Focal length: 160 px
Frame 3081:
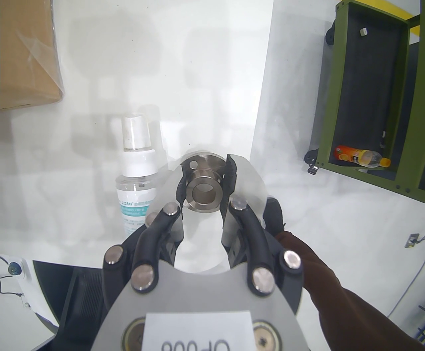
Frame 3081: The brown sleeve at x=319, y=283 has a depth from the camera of 46.9 centimetres.
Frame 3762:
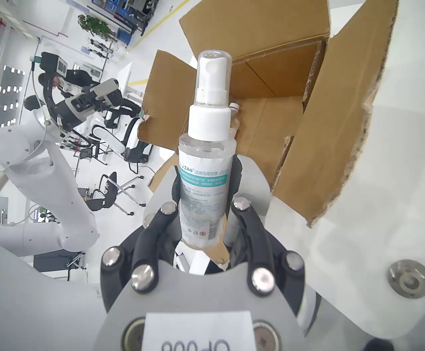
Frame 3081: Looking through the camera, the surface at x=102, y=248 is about 17.1 centimetres away.
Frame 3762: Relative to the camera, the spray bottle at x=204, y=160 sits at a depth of 9.7 centimetres.
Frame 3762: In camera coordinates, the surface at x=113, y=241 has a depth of 289.0 centimetres.
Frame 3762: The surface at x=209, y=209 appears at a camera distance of 11.2 centimetres.
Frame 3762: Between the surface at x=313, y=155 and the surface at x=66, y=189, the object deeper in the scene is the surface at x=66, y=189.
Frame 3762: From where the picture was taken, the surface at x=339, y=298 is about 25.5 centimetres away.
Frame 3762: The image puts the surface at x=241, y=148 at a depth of 47.0 centimetres.
